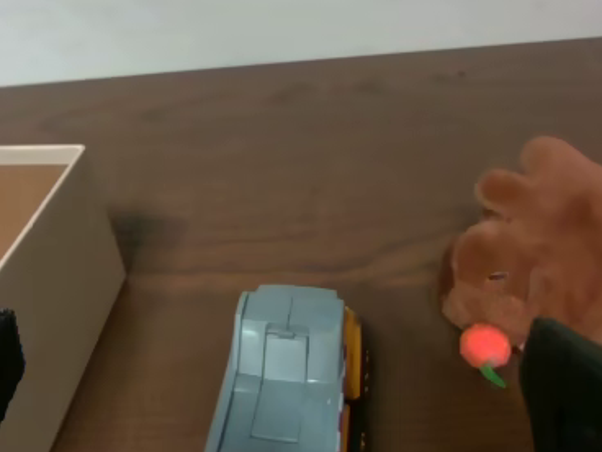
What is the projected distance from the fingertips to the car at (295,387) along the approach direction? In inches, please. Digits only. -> 3.0
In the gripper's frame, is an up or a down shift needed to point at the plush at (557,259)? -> down
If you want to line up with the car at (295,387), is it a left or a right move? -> right
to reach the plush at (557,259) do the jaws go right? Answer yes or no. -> yes
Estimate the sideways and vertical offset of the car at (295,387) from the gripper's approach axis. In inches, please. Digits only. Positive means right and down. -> 0.5, 3.5
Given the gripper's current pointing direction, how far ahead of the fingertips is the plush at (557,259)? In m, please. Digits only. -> 0.132
